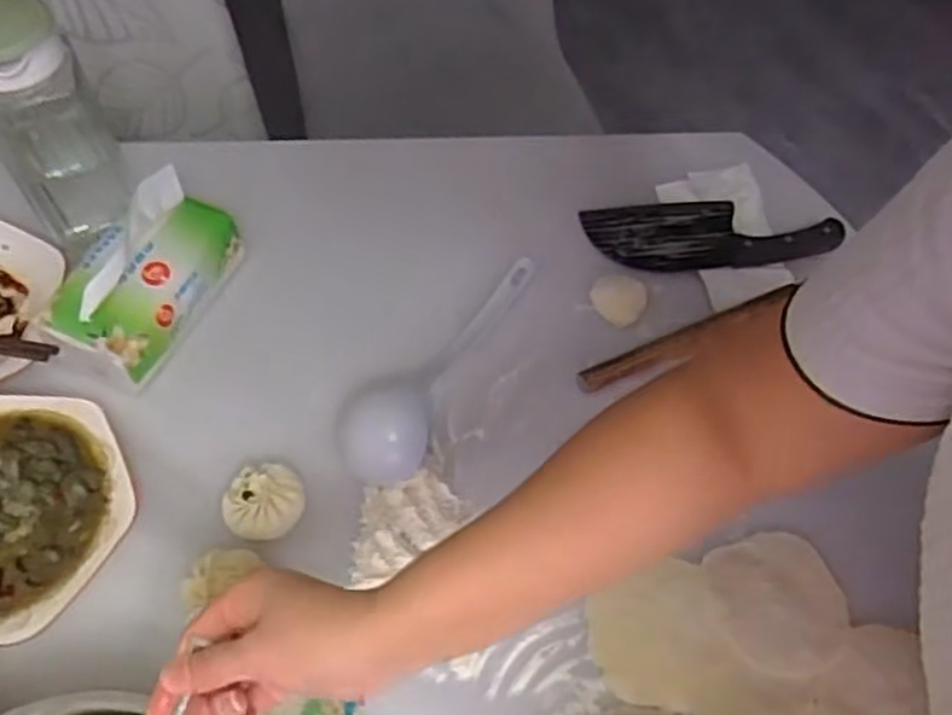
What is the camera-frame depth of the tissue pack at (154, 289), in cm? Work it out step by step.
Edges: (174, 169), (48, 333)
Real size across the line of sight ~ 18.1 cm
Apparent size = sqrt((174 - 48)**2 + (333 - 169)**2) = 207 px
Focal length ~ 840 px
Distance from the camera = focal length * real size / apparent size = 840 * 18.1 / 207 = 73.4 cm
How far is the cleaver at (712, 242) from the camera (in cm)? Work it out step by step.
Edges: (590, 242), (844, 227)
Real size across the line of sight ~ 25.2 cm
Apparent size = sqrt((844 - 590)**2 + (242 - 227)**2) = 254 px
Distance from the camera = focal length * real size / apparent size = 840 * 25.2 / 254 = 83.3 cm
